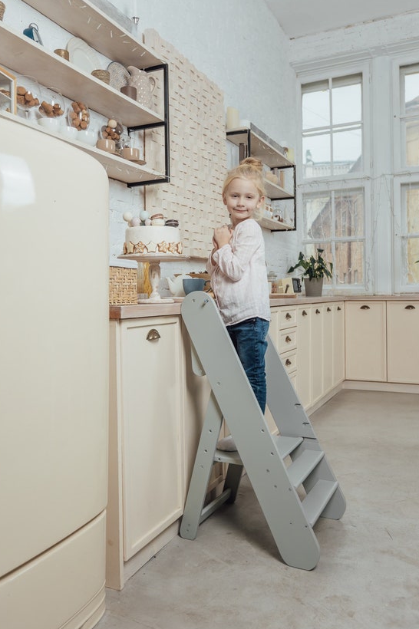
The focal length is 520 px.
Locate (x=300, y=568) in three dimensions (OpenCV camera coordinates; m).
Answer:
(0.29, 0.80, 1.65)

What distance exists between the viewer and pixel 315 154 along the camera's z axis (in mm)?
5309

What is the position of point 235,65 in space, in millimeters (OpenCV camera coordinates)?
(192, -1864, 3890)

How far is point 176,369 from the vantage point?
1849 mm

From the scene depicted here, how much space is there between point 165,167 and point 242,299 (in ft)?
3.37

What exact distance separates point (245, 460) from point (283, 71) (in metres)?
4.35

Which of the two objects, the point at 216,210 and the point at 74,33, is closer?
the point at 74,33

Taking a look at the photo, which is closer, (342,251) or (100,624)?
(100,624)

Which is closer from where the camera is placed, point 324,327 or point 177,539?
point 177,539

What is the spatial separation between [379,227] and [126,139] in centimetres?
328

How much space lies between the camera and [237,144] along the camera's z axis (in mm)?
3836

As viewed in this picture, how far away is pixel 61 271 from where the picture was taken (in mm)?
1161

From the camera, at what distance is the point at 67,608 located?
122 centimetres

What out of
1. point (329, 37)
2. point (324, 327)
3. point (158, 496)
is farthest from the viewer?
point (329, 37)

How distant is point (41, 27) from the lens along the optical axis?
2.06 m

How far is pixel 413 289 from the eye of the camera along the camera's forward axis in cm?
494

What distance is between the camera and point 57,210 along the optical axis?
3.76 ft

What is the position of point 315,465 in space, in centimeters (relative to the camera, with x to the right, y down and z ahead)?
(39, 56, 195)

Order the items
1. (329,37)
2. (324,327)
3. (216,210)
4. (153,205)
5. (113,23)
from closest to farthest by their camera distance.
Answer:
(113,23), (153,205), (216,210), (324,327), (329,37)

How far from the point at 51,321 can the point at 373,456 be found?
2.19 meters

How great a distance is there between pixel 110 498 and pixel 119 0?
2299mm

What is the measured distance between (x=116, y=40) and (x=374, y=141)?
3397 mm

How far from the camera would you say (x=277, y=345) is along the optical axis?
2.96m
